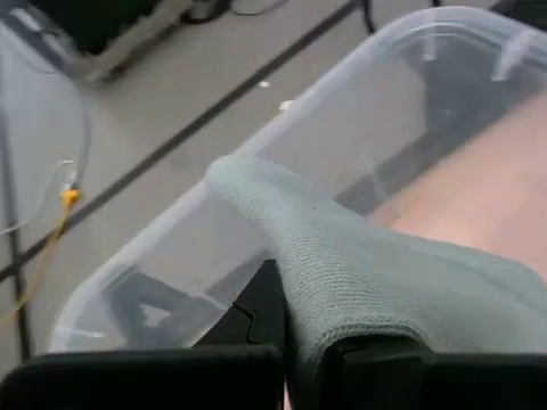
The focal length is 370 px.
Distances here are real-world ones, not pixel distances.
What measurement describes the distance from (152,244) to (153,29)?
2.047m

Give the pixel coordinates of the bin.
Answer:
[225, 229]

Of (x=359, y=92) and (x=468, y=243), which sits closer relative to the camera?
(x=359, y=92)

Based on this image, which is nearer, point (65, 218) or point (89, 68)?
point (65, 218)

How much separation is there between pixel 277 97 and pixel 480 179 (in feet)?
4.315

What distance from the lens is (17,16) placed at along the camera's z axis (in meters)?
1.844

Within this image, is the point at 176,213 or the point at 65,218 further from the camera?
the point at 65,218

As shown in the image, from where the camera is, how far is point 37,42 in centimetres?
196.9

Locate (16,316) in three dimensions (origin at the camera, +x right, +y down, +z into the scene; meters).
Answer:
(-1.147, 0.496, 1.555)

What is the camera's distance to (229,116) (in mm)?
1569

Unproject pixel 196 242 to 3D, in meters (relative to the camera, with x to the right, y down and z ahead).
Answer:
(-0.042, 0.020, 0.199)

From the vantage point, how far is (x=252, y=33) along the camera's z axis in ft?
5.702

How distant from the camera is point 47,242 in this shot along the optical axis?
5.504 feet

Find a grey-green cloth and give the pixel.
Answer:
[372, 273]

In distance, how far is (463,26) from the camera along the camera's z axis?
0.164 meters

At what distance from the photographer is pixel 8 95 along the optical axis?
2413mm

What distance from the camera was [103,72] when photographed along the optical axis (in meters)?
1.925

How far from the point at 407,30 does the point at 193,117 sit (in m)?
1.569

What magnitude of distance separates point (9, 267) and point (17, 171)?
604mm
